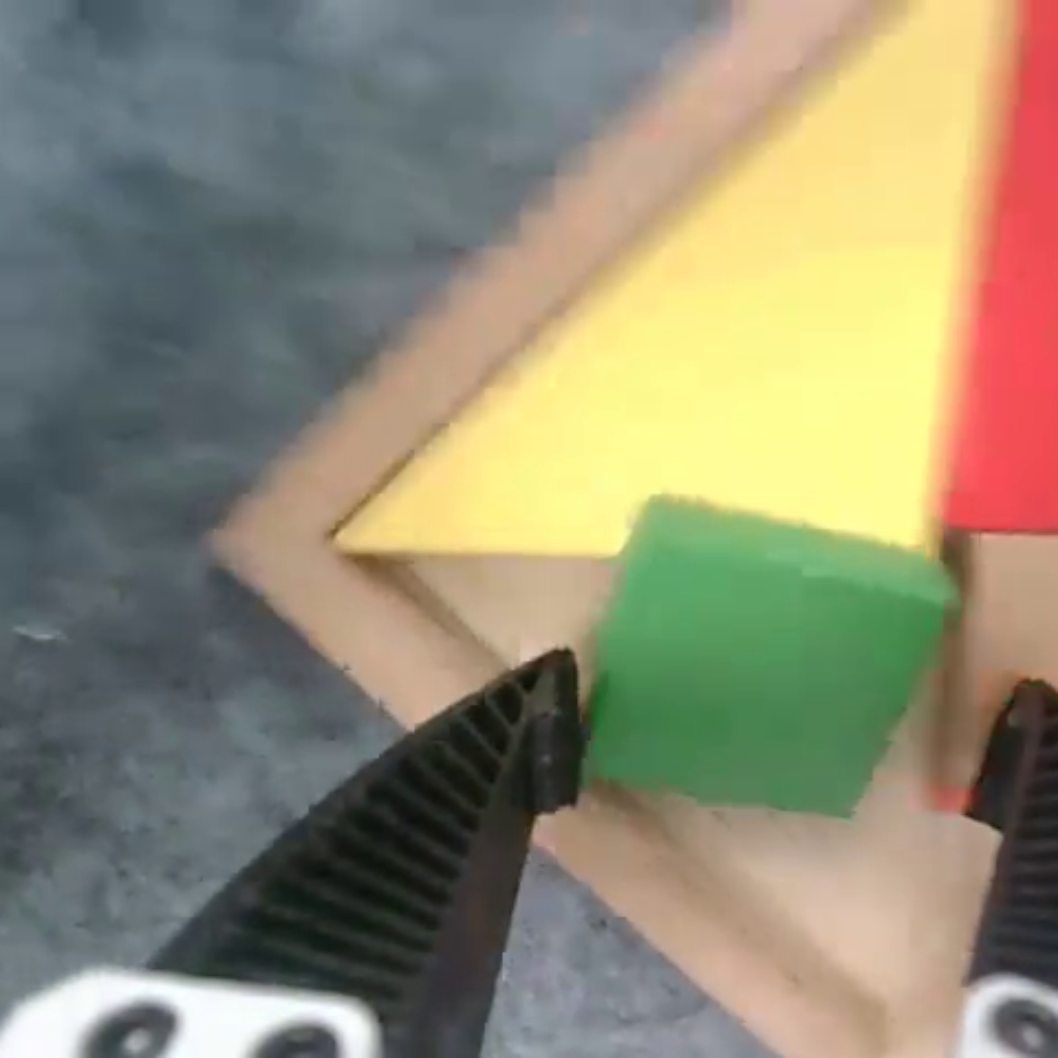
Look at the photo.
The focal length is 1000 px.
### Find the yellow triangle. Give the pixel, then the depth in cm.
(759, 355), 11.4 centimetres

### How far off is the wooden tray located at (430, 395) from whoever took this picture, in cm? Number only.
11.2

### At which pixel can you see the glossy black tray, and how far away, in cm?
not in view

### Can you estimate how wide the green square located at (759, 664) actually is, in cm? Number only.
3.7

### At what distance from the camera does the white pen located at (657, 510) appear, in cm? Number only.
no white pen in this image

